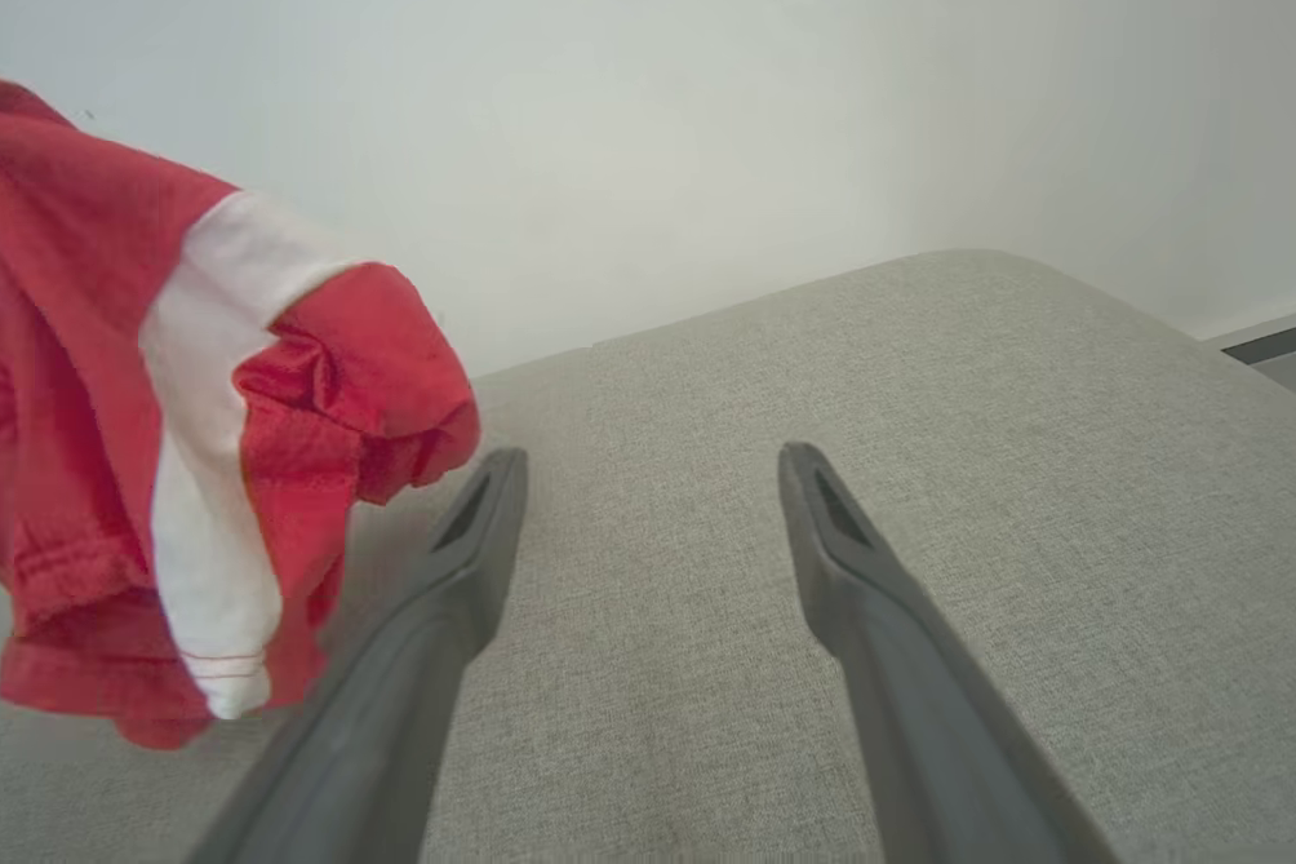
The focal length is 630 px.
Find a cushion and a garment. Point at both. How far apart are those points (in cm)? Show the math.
Cushion: at (1010, 451), depth ≈ 27.7 cm
Garment: at (44, 385), depth ≈ 18.1 cm
Difference across the image ≈ 33.8 cm
Depth difference = 27.7 - 18.1 = 9.6 cm
Total distance = sqrt(difference across the image^2 + depth difference^2) = sqrt(33.8^2 + 9.6^2) = 35.1 cm
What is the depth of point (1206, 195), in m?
0.623
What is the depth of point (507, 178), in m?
0.541
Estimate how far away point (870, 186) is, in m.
0.585
